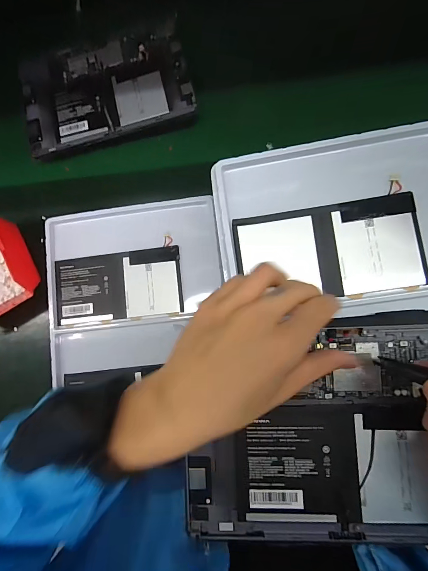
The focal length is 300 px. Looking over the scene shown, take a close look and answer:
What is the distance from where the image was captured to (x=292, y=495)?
0.811 feet

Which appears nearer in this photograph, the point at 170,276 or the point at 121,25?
the point at 170,276

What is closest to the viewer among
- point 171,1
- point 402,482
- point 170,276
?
point 402,482

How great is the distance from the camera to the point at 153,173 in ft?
1.74

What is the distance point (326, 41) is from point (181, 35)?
223 millimetres

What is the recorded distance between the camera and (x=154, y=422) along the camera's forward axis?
19.6cm

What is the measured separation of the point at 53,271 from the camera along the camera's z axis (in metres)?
0.42

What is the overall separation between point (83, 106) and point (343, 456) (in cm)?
54.3

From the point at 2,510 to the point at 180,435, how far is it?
12.6 cm

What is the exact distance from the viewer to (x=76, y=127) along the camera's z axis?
444 millimetres

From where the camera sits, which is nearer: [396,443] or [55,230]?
[396,443]

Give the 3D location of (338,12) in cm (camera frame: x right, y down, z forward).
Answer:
(18.6, -40.7, 44.8)

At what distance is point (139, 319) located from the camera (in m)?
0.41

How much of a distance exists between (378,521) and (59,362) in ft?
1.27

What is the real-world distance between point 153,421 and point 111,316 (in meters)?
0.24

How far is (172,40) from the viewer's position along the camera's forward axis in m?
0.45

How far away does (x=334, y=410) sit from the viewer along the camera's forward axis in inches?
9.91

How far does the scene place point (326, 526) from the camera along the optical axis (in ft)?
0.80

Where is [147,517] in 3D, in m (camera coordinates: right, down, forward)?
(-0.063, 0.219, 0.284)

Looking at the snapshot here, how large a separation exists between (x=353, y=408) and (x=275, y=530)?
0.388ft

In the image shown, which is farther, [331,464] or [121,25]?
[121,25]

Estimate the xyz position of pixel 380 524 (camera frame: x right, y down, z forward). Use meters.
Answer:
(0.133, 0.191, 0.240)

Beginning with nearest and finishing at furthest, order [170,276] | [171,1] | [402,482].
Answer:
1. [402,482]
2. [170,276]
3. [171,1]
